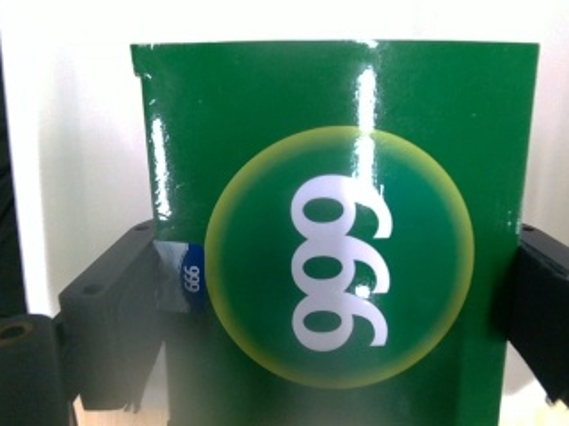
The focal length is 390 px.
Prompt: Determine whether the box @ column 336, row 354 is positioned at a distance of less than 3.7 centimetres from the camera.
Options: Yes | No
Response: No

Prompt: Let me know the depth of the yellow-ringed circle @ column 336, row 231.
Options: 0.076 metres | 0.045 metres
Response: 0.076 metres

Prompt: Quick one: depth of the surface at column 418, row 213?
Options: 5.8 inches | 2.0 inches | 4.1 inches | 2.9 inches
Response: 2.9 inches

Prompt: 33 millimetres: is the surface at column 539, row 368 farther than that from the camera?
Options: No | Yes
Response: Yes

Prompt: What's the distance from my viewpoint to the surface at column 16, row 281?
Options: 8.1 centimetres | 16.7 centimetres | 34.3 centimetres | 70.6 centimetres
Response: 34.3 centimetres

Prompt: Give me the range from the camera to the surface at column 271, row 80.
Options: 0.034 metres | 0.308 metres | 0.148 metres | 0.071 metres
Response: 0.071 metres

